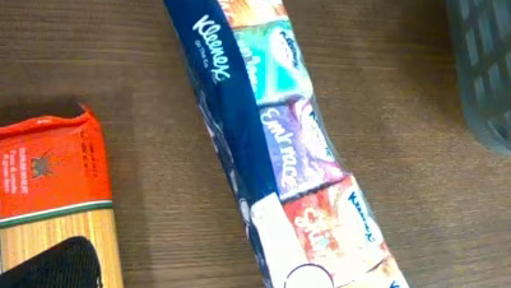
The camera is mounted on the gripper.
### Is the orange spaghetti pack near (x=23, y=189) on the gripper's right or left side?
Left

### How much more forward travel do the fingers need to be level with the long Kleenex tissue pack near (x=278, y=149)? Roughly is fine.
5 inches

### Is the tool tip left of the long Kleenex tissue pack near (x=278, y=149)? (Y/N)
N

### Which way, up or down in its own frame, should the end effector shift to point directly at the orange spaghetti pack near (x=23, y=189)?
Down

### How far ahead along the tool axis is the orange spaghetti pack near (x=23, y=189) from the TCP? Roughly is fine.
5 inches

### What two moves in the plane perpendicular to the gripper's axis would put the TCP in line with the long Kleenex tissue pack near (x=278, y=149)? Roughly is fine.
Left by 1 inch, down by 2 inches

